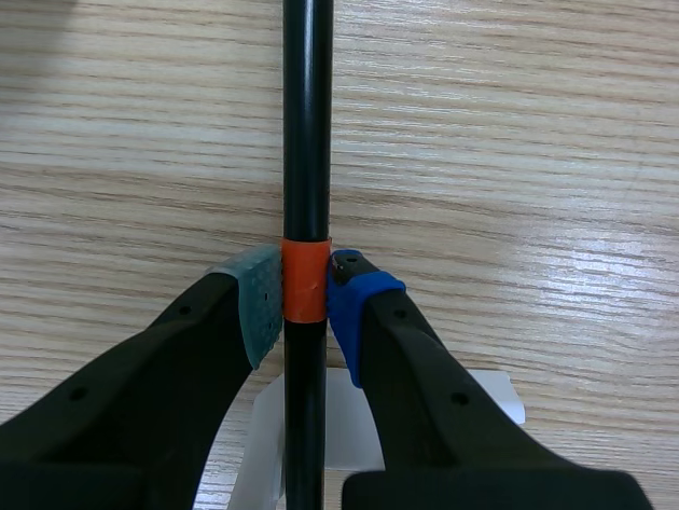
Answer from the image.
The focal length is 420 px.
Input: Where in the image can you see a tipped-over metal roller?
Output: Not in frame.
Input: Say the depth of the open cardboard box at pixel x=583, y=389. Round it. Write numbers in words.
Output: Open cardboard box not visible.
